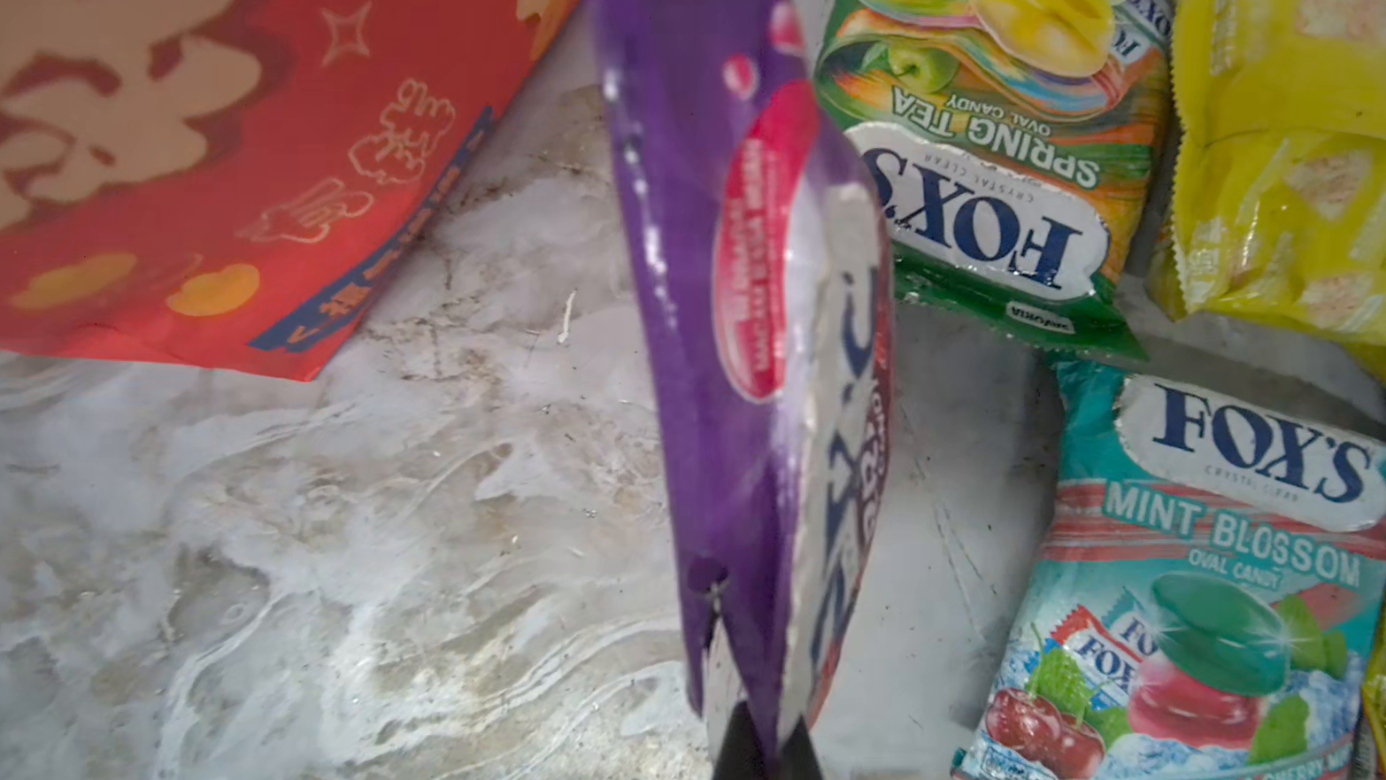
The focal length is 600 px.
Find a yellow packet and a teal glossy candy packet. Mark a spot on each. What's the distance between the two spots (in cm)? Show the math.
Yellow packet: at (1330, 95), depth ≈ 17.9 cm
Teal glossy candy packet: at (1177, 692), depth ≈ 18.3 cm
Difference in the image plane ≈ 17.5 cm
Depth difference = 18.3 − 17.9 = 0.4 cm
Distance = √(difference in the image plane² + depth difference²) = √(17.5² + 0.4²) = 17.5 cm
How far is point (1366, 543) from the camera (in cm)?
19.9
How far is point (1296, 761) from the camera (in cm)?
18.8
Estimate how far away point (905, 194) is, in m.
0.19
